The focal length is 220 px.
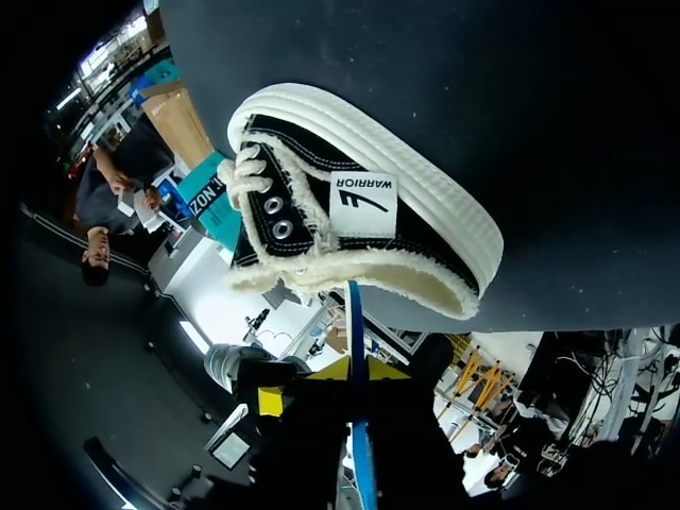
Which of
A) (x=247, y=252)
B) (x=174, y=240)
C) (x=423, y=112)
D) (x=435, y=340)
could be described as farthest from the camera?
(x=174, y=240)

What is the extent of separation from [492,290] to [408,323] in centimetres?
30.6

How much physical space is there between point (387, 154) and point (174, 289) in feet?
14.445

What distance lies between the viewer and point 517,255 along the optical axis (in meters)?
0.118

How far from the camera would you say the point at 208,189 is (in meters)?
0.399

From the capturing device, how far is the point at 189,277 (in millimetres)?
3173

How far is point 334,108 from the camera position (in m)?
0.119

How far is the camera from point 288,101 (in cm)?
12.0

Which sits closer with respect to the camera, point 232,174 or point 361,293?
point 232,174

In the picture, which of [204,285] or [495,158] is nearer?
[495,158]

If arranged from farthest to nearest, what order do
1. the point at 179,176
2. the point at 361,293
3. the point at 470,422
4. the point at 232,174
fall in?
the point at 470,422
the point at 179,176
the point at 361,293
the point at 232,174

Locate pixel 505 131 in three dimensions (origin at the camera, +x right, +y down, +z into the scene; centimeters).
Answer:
(6.8, -6.3, 6.8)

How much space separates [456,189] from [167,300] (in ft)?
14.619

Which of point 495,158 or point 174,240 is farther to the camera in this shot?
point 174,240

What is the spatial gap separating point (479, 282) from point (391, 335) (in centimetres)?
131.2

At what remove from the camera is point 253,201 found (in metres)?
0.129

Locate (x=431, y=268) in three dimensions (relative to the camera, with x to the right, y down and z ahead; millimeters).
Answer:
(43, -2, 118)

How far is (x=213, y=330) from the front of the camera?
310.5 centimetres

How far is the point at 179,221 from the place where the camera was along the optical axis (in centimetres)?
284.0

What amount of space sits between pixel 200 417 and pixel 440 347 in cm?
382.9

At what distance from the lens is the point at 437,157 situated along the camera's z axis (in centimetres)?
11.2

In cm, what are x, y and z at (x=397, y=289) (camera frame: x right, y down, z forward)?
(3.3, 1.4, 16.6)

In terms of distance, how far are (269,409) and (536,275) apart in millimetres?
245
